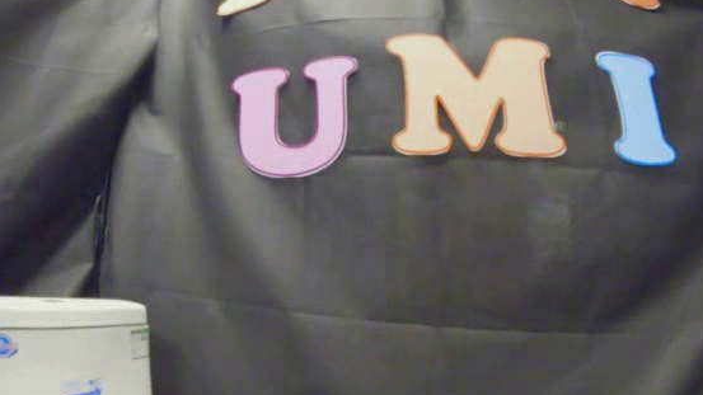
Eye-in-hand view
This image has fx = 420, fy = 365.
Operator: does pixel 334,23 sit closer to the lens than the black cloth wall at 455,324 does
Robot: no
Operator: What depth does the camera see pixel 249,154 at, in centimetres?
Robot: 88.9 centimetres
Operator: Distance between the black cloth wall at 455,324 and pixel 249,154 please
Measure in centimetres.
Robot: 58.5 centimetres
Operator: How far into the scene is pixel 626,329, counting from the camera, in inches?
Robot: 25.3 inches
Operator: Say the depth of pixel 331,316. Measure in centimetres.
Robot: 77.0 centimetres
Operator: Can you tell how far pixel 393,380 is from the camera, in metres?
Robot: 0.718 metres
